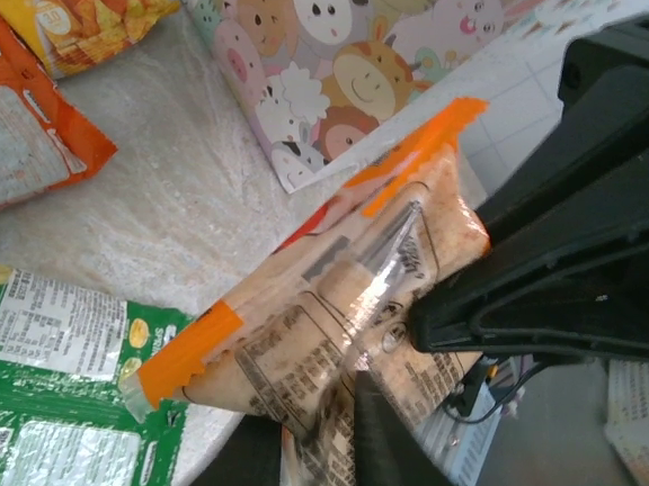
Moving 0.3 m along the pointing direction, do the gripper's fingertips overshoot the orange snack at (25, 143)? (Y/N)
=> Y.
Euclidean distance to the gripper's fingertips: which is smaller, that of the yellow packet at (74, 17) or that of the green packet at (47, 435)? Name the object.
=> The green packet.
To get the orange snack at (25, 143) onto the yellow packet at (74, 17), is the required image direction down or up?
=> Up.
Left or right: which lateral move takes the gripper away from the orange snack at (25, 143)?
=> Right.
